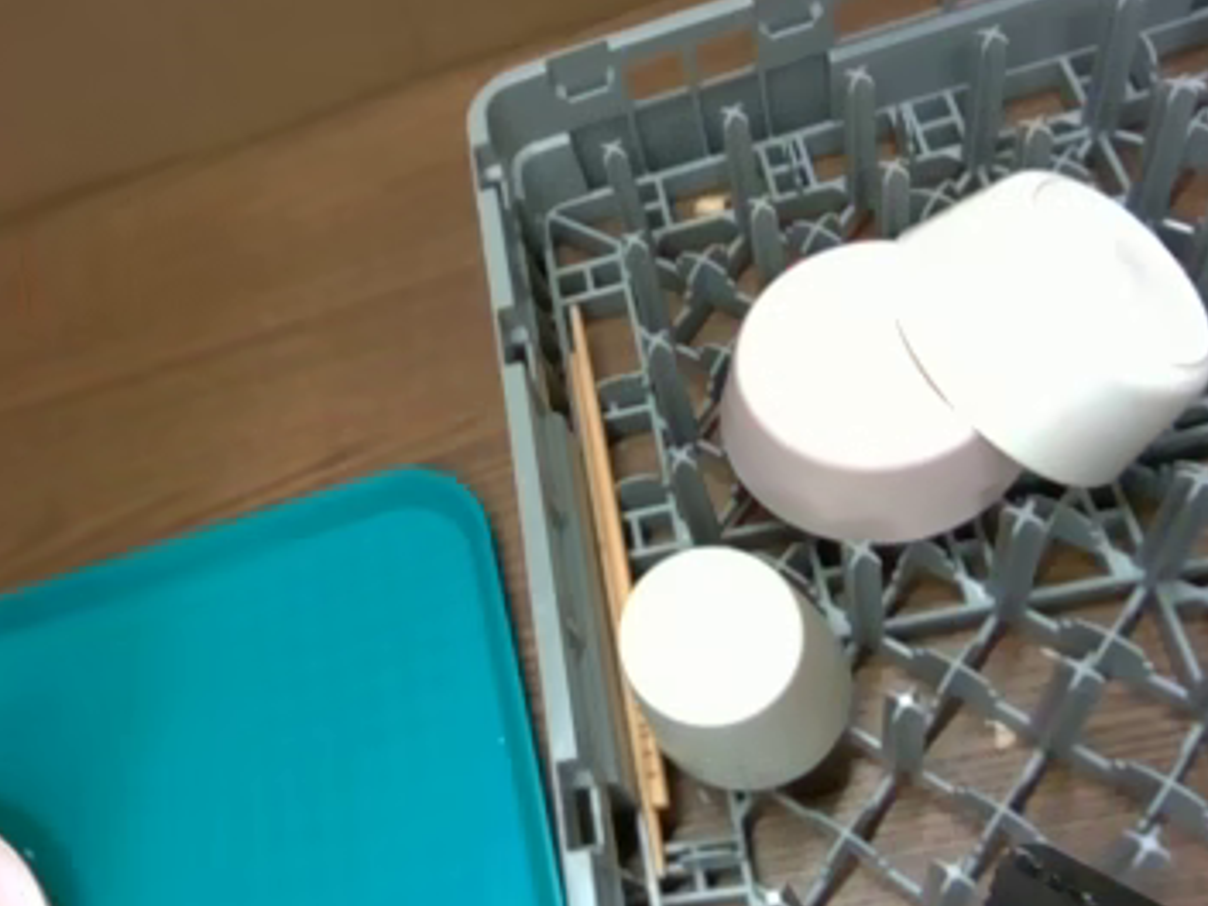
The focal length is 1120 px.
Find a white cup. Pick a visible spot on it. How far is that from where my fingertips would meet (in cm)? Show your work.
Where the fingertips would meet: at (444, 902), depth: about 9.5 cm
White cup: at (725, 646), depth: about 33.8 cm
Ahead = object depth - fingertip depth = 33.8 - 9.5 = 24.3 cm
Right of the fingertips: about 8.5 cm
Down from the fingertips: about 1.2 cm
Straight-line distance = sqrt(ahead^2 + right^2 + down^2) = sqrt(24.3^2 + 8.5^2 + 1.2^2) = 25.8 cm
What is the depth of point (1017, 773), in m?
0.41
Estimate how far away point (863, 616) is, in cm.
41.5
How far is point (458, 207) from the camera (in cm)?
63.6
